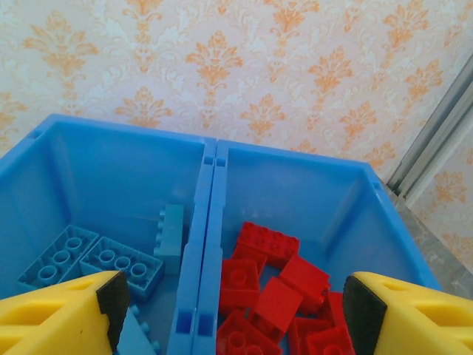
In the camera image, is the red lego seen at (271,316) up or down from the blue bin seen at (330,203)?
Down.
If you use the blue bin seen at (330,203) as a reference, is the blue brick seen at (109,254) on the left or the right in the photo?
Left.
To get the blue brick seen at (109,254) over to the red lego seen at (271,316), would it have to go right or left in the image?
Right.
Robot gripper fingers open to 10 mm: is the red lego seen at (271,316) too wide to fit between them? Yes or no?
Yes.
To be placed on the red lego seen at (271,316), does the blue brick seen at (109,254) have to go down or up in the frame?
Down.
